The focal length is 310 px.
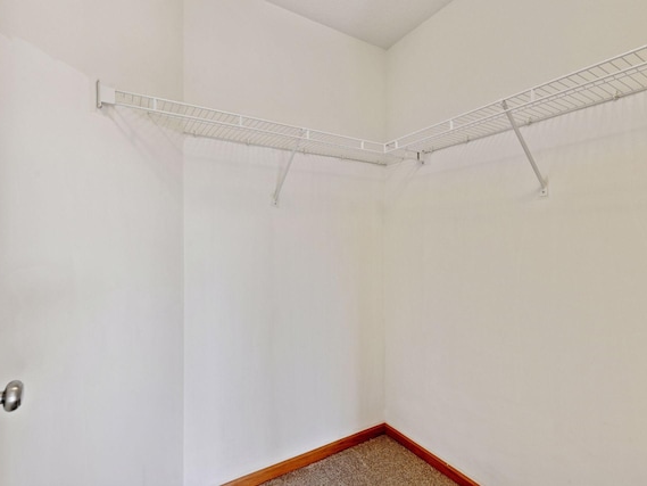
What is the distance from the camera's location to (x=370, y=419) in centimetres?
204

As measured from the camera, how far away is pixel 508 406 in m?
1.46

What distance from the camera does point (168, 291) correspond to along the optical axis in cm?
132

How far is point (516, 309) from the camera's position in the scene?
142 cm

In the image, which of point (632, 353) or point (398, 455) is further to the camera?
point (398, 455)

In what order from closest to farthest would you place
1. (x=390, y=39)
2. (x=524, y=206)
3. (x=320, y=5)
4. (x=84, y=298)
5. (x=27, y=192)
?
(x=27, y=192), (x=84, y=298), (x=524, y=206), (x=320, y=5), (x=390, y=39)

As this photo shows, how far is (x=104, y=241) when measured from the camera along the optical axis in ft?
3.44

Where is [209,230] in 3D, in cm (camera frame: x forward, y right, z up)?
(149, -56, 6)

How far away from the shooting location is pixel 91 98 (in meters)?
1.01

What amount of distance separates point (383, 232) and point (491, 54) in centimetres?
110

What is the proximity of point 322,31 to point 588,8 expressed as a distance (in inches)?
49.0

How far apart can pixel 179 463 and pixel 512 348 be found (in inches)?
63.2

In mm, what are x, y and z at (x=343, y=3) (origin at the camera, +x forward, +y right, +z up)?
(1684, 107, 1290)

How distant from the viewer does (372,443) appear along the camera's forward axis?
198 cm

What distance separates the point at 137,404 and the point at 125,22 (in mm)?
1437

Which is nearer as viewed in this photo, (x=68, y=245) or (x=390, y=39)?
(x=68, y=245)

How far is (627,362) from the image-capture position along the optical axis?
113 cm

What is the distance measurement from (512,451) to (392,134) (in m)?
1.80

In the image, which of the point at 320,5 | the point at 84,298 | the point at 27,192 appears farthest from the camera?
the point at 320,5

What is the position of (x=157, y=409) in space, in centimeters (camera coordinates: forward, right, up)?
(127, -69, -69)

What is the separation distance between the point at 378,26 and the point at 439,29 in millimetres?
355

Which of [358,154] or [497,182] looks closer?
[497,182]

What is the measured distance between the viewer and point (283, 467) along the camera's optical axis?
5.56 ft
